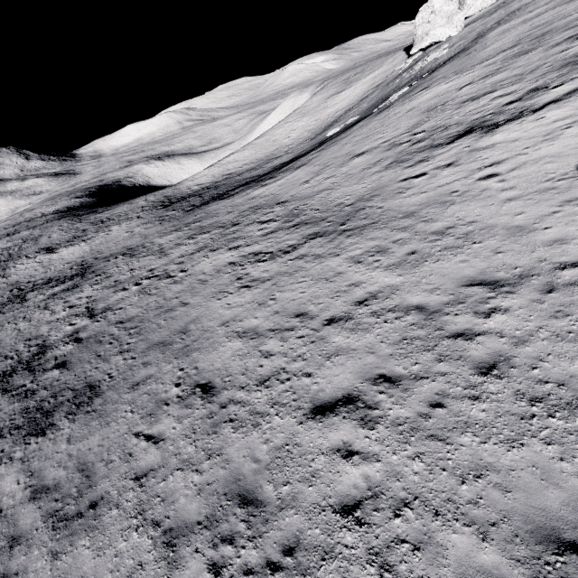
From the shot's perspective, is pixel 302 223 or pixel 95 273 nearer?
pixel 302 223

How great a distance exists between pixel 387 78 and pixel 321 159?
33744 millimetres

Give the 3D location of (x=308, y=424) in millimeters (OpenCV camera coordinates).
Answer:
(487, 3387, 7250)

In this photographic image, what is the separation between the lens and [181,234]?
2738cm

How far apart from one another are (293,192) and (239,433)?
18243mm

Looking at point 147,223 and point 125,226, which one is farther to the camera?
point 125,226

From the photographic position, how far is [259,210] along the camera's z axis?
22.6 m

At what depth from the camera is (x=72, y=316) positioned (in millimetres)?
19781

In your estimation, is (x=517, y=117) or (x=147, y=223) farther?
(x=147, y=223)

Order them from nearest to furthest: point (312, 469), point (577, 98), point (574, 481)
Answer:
point (574, 481) < point (312, 469) < point (577, 98)

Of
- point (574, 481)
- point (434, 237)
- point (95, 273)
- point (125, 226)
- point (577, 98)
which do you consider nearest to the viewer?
point (574, 481)

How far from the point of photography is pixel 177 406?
9.52m

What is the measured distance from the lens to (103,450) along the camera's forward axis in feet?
30.3

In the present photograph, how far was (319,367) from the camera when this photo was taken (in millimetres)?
8461

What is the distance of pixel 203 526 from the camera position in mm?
6340

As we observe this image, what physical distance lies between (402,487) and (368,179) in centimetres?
1579

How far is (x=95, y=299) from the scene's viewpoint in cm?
2103

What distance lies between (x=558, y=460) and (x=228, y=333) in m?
9.78

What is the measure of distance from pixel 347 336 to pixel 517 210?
23.7 ft

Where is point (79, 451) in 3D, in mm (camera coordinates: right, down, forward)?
(-6912, 5360, 9555)

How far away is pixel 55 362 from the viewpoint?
15195mm

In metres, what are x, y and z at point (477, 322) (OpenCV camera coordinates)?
(4.85, 0.87, 7.44)

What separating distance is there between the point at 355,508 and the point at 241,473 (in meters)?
2.81
